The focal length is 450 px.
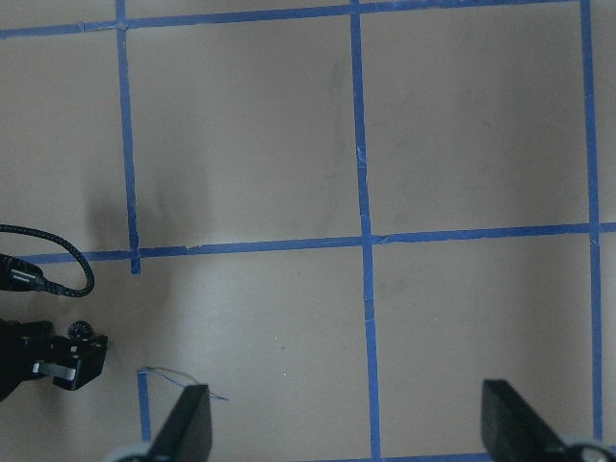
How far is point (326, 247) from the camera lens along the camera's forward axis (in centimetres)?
47.3

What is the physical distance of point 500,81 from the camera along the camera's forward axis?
0.462 metres

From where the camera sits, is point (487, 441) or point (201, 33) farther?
point (201, 33)

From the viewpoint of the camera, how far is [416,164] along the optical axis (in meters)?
0.467

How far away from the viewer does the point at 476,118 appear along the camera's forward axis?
1.523 feet

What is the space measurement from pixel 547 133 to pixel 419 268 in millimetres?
192

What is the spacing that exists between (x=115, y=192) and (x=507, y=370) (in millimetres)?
457

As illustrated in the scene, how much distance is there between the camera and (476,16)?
45.9cm

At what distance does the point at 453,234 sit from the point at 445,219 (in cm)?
1.8

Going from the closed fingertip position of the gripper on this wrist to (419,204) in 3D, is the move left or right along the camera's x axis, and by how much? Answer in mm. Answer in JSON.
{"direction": "right", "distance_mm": 103}

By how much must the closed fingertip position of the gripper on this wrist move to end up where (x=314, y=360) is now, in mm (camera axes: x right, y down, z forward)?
(-7, 81, 319)

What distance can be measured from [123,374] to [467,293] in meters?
0.378

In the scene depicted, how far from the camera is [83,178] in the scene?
47.2 centimetres

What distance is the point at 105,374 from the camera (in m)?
0.482

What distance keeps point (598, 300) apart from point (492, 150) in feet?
0.641

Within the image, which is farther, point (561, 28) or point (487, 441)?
point (561, 28)

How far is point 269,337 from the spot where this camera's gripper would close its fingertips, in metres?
0.328

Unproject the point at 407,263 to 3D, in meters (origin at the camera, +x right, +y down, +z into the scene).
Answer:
(0.103, 0.034, 0.472)

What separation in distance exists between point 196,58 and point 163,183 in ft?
0.442

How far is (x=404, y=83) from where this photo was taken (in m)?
0.463

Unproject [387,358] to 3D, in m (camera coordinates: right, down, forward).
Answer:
(0.082, 0.136, 0.478)

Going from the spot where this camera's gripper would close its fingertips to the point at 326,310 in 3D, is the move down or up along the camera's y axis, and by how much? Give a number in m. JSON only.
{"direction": "down", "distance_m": 0.027}

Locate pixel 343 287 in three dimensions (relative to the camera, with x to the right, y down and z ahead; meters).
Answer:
(0.035, 0.060, 0.475)

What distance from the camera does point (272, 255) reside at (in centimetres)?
47.4

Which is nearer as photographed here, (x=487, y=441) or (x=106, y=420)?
(x=487, y=441)
